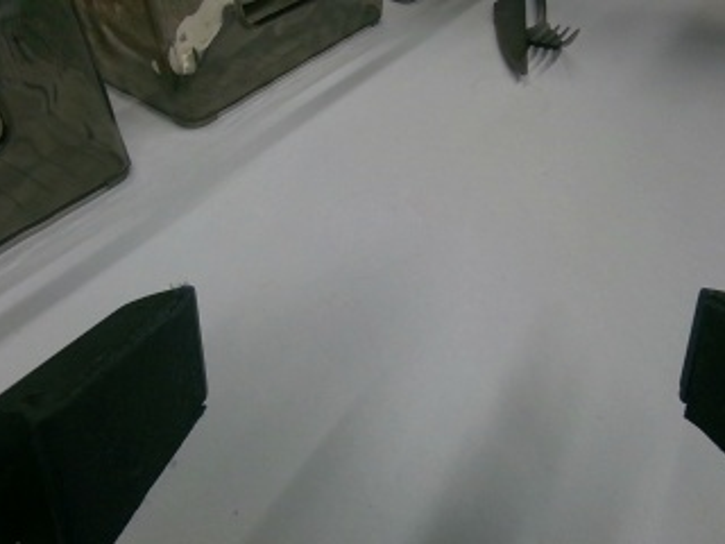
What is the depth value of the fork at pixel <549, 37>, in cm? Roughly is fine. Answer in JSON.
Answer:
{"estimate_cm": 29}
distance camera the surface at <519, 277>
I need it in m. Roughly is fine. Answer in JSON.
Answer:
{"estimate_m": 0.18}
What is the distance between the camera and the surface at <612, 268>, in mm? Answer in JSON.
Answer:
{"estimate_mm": 183}
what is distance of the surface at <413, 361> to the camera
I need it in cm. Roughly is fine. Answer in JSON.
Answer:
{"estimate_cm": 15}
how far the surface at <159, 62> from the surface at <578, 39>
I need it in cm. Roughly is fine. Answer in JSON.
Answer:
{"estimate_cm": 25}
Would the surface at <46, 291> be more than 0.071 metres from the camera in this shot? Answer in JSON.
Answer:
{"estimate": true}
